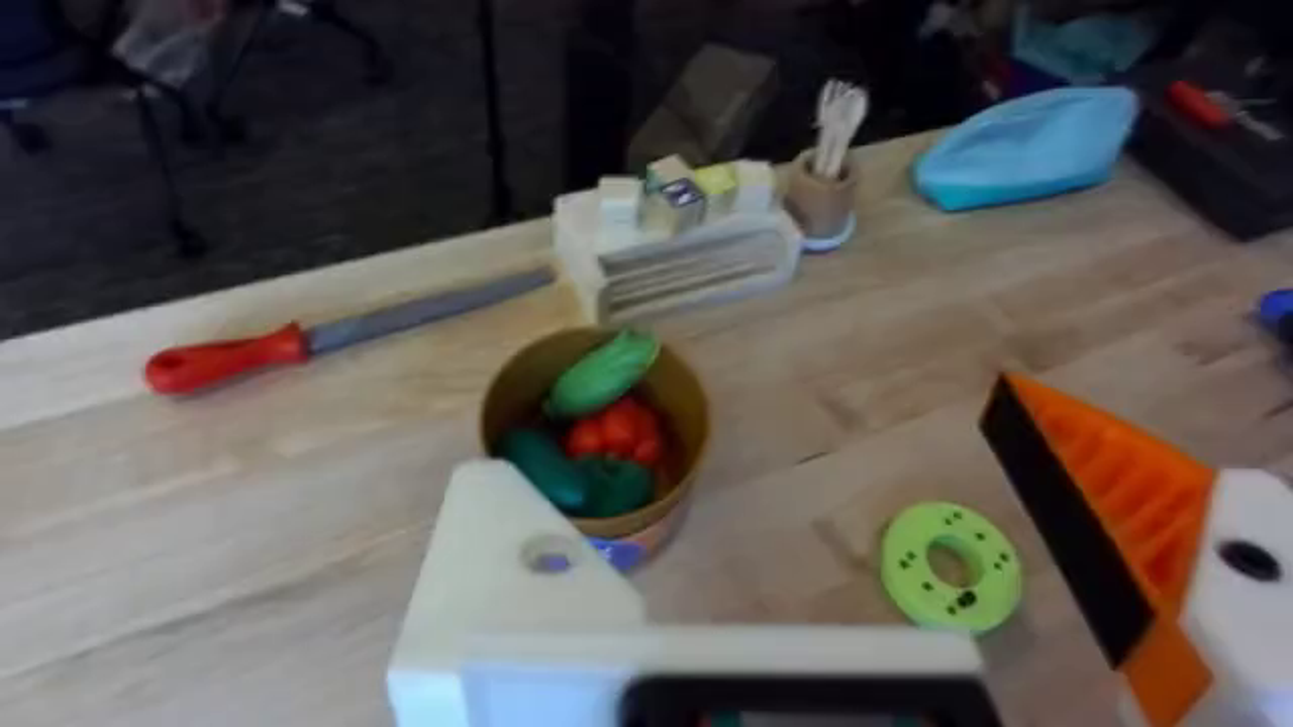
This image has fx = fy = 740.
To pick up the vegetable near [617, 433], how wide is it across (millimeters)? About 36 millimeters across.
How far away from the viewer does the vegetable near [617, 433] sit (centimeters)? Maybe 46.2 centimeters.
